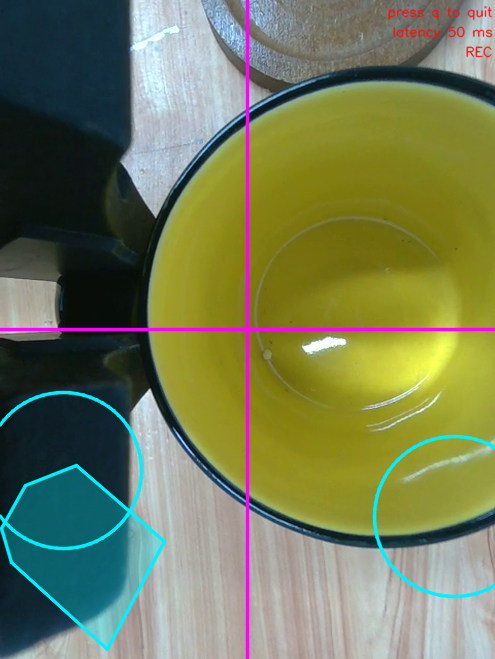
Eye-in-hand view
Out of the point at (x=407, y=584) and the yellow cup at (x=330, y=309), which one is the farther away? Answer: The point at (x=407, y=584)
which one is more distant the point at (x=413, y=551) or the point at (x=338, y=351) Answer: The point at (x=413, y=551)
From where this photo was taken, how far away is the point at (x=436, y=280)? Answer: 13.2 centimeters
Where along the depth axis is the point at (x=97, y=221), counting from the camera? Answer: 4.3 centimeters
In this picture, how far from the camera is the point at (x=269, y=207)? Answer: 11.2 centimeters
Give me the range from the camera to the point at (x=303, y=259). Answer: 14.1 centimeters
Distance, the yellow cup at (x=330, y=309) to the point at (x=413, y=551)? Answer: 11.6 centimeters
